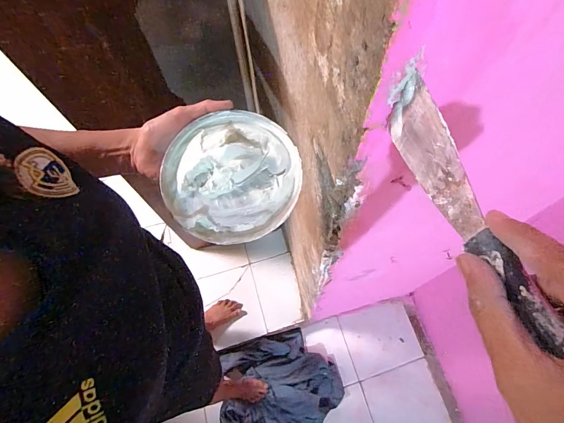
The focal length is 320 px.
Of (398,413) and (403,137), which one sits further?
(398,413)

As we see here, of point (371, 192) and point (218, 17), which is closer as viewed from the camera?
point (371, 192)

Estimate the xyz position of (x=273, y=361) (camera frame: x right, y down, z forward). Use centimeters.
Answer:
(-3.0, 61.4, 133.7)

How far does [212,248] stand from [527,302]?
4.639 ft

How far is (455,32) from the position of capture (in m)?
0.173

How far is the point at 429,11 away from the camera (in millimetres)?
156

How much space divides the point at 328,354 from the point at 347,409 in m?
0.254

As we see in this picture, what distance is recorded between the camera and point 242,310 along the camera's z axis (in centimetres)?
136.4

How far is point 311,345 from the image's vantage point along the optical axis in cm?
139.2

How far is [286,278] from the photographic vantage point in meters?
1.410

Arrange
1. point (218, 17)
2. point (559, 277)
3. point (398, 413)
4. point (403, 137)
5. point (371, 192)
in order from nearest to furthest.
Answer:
point (559, 277), point (403, 137), point (371, 192), point (218, 17), point (398, 413)

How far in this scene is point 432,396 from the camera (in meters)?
1.263

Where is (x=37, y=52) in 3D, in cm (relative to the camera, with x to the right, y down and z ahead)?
(-41.0, -26.9, 59.8)

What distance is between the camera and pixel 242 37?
64.7cm

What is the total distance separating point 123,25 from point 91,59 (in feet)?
0.295

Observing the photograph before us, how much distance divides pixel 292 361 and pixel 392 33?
136.8 cm

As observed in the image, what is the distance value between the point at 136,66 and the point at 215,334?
99.8cm

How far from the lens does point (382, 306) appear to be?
1.454 meters

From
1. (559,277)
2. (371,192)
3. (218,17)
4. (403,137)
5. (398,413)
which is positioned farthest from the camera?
(398,413)

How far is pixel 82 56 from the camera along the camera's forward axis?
62.4 centimetres

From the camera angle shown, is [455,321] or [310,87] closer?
[310,87]

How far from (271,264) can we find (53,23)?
3.546 ft

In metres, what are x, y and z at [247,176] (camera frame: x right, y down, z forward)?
(-0.037, -0.039, 0.367)
